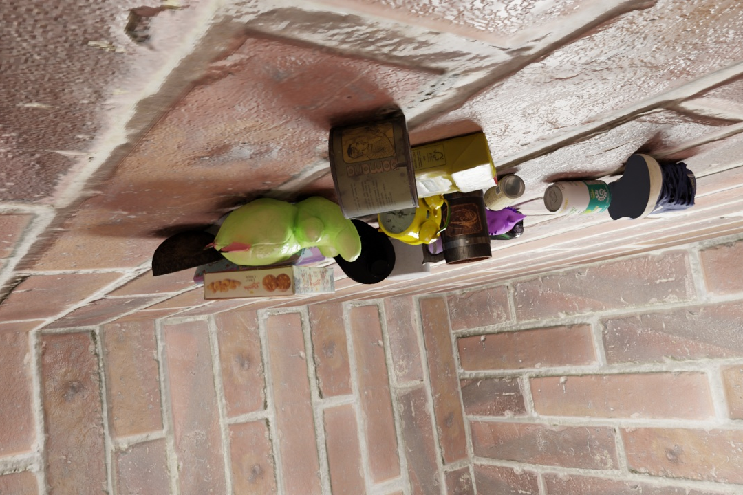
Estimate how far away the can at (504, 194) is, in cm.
95.2
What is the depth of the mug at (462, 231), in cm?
101.6
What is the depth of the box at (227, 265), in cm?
106.7
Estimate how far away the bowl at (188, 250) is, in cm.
99.9
